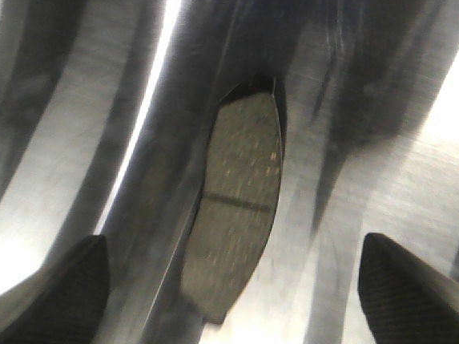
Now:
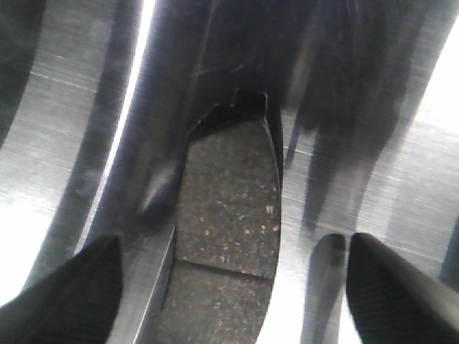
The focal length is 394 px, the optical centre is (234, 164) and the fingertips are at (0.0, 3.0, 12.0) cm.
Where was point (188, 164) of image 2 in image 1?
[217, 122]
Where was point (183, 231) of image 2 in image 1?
[210, 172]
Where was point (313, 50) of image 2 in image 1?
[307, 48]
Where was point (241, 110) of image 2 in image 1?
[255, 84]
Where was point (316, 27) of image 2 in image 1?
[310, 33]
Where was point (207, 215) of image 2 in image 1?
[229, 160]
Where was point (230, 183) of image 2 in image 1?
[246, 136]
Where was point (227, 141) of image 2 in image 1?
[245, 106]
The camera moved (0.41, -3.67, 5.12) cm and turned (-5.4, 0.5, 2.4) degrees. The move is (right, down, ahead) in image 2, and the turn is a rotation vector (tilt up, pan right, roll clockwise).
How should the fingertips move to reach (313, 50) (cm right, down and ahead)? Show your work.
Match in image 1: (307, 48)
Lens distortion: small
With the camera's turn undone = (307, 48) rotated by (5.4, -0.5, -2.4) degrees = (300, 4)
Shift in y = 4 − 50 = -46 px
Pixels from centre = 4 − 164 = -160 px
Depth = (focal length × move down − pixels from centre × move ahead) / shift = (394 × (-3.67) − (-160) × 5.12) / (-46) = (-1445.98 − (-819.2)) / (-46) = -626.78 / (-46) = 13.6 cm
Right of the camera = (x − centre x) × depth / focal length = (313 − 234) × 13.6 / 394 = 2.7 cm
Down from the camera = (y − centre y) × depth / focal length = (50 − 164) × 13.6 / 394 = -3.9 cm
Offset = (right, down, depth) − fingertips = (2.7, -3.9, 13.6) − (0.0, 3.0, 12.0) = (2.7, -6.9, 1.6) cm
Would the fingertips close on that exact spot? no
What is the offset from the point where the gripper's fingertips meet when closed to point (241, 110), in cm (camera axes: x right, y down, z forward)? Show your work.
Match in image 1: (255, 84)
Lens distortion: small
With the camera's turn undone = (255, 84) rotated by (5.4, -0.5, -2.4) degrees = (248, 44)
Shift in y = 44 − 110 = -66 px
Pixels from centre = 44 − 164 = -120 px
Depth = (focal length × move down − pixels from centre × move ahead) / shift = (394 × (-3.67) − (-120) × 5.12) / (-66) = (-1445.98 − (-614.4)) / (-66) = -831.58 / (-66) = 12.6 cm
Right of the camera = (x − centre x) × depth / focal length = (241 − 234) × 12.6 / 394 = 0.2 cm
Down from the camera = (y − centre y) × depth / focal length = (110 − 164) × 12.6 / 394 = -1.7 cm
Offset = (right, down, depth) − fingertips = (0.2, -1.7, 12.6) − (0.0, 3.0, 12.0) = (0.2, -4.7, 0.6) cm
Would the fingertips close on that exact spot? no
